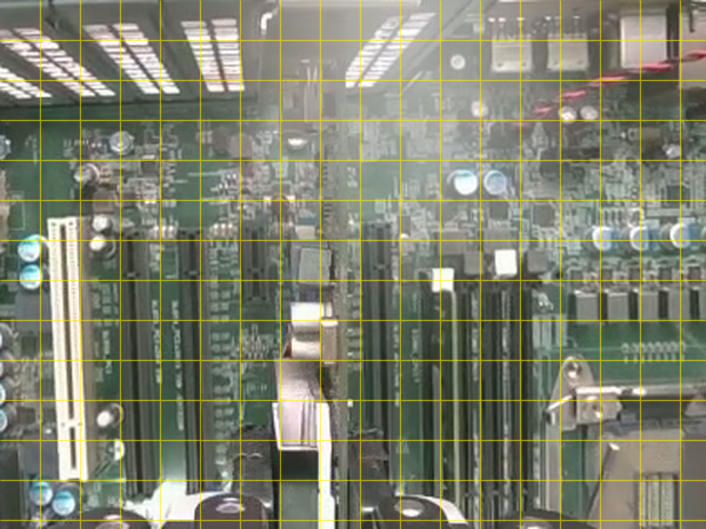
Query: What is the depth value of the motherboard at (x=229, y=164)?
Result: 235 mm
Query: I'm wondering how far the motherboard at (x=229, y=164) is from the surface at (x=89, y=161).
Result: 47 mm
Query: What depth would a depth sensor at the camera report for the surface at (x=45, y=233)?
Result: 228 mm
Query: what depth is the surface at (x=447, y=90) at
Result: 243 mm
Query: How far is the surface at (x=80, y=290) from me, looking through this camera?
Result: 220 mm
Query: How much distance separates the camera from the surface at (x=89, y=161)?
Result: 229 mm
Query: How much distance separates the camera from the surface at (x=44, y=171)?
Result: 227 mm
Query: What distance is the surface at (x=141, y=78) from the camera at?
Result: 194 mm
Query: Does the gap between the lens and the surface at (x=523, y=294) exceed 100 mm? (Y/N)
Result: Y
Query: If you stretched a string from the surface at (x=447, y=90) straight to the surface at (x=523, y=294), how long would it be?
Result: 73 mm
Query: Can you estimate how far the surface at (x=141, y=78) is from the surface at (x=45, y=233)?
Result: 69 mm
